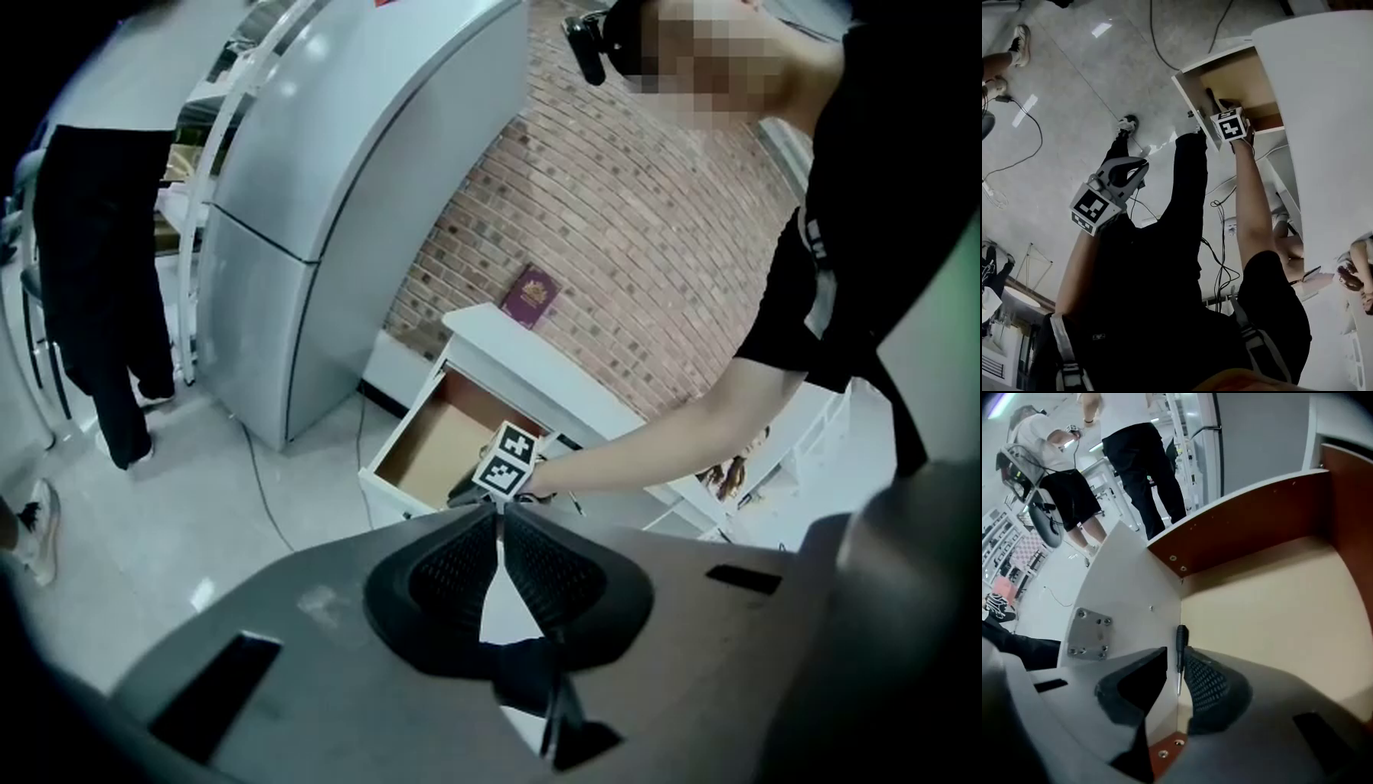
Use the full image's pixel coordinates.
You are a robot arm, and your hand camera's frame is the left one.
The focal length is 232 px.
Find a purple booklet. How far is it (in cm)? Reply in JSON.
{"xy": [528, 292], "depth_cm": 83.8}
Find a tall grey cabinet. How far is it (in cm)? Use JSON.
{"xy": [338, 197], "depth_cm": 31.3}
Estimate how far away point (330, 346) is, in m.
0.624
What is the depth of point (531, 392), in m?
0.441
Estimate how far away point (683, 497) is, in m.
0.517
